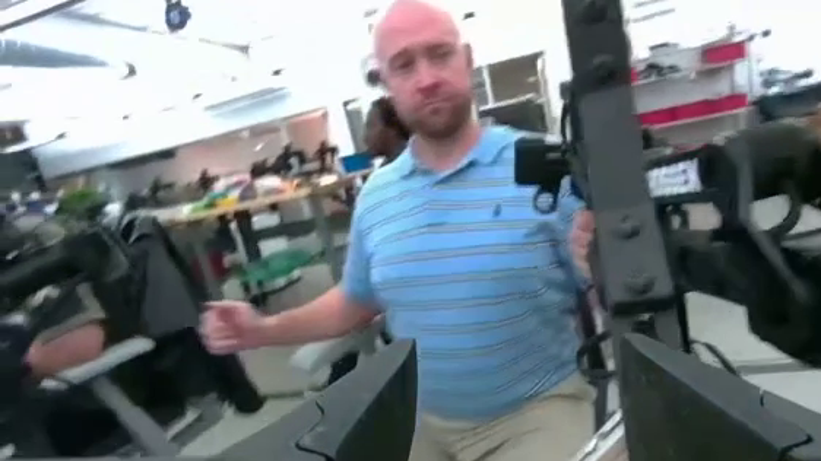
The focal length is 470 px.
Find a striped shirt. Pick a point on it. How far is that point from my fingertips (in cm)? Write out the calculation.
Where the fingertips would meet: pixel (515, 350), depth: about 11.0 cm
Striped shirt: pixel (459, 263), depth: about 72.5 cm
Forward = object depth - fingertip depth = 72.5 - 11.0 = 61.5 cm
Right of the fingertips: about -2.8 cm
Down from the fingertips: about -2.6 cm
Total distance = sqrt(forward^2 + right^2 + down^2) = sqrt(61.5^2 + (-2.8)^2 + (-2.6)^2) = 61.6 cm
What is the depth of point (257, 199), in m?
3.78
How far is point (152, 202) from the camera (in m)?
4.65
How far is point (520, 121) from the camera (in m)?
3.89
